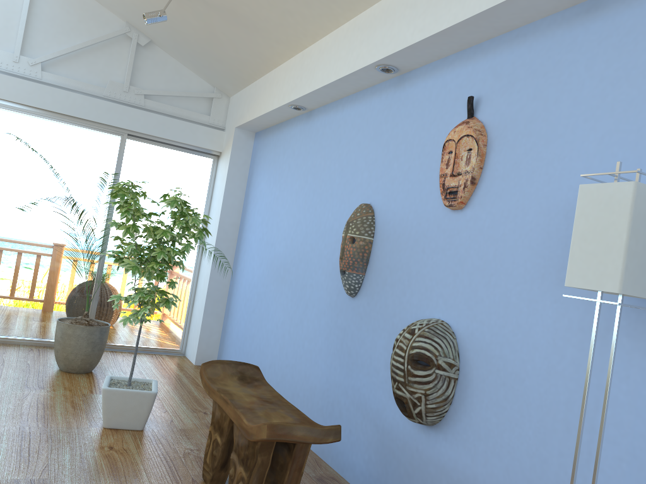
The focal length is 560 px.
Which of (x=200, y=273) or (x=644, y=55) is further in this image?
(x=200, y=273)

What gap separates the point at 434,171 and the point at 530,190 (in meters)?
0.62

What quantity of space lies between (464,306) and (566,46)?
1079 mm

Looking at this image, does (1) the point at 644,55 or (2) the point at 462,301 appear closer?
(1) the point at 644,55

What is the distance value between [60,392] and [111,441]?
90 cm

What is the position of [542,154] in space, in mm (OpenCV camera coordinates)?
(824, -329, 2104)

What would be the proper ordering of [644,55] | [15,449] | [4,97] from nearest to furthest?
[644,55] → [15,449] → [4,97]

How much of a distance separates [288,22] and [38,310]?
3.22 meters

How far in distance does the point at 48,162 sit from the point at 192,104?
1.46m

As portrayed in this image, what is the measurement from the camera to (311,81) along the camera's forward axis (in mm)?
3704

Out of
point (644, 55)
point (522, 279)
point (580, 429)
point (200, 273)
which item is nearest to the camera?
point (580, 429)

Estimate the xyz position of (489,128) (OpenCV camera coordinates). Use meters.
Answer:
(0.71, -0.49, 2.39)

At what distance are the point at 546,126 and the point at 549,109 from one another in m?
0.07

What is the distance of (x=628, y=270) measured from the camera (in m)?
1.48

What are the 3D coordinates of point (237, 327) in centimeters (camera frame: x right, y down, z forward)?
(-73, 73, 480)

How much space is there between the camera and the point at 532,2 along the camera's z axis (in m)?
2.11

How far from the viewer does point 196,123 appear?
17.7 ft

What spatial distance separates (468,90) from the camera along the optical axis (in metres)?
2.55

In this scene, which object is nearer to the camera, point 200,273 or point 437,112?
point 437,112

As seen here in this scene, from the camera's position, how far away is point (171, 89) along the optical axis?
5.27 meters

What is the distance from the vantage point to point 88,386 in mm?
3865

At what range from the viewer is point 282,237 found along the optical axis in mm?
4235

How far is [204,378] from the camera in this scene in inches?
110
